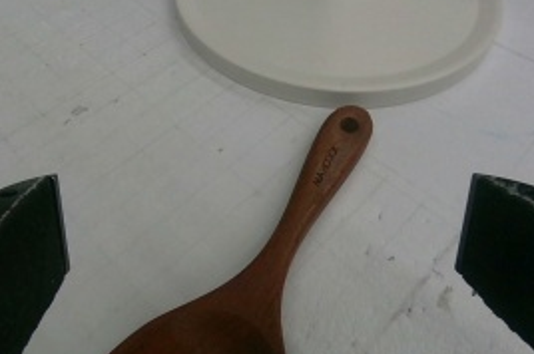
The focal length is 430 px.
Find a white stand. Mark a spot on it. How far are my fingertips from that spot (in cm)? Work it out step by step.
Where the fingertips would meet: pixel (249, 199), depth ≈ 11.2 cm
White stand: pixel (363, 28), depth ≈ 25.5 cm
Forward = object depth − fingertip depth = 25.5 − 11.2 = 14.3 cm
Right of the fingertips ≈ 7.9 cm
Down from the fingertips ≈ -9.3 cm
Distance = √(forward² + right² + down²) = √(14.3² + 7.9² + (-9.3)²) = 18.8 cm
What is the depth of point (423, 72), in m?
0.232
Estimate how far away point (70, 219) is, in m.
0.195
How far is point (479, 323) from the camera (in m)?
0.166
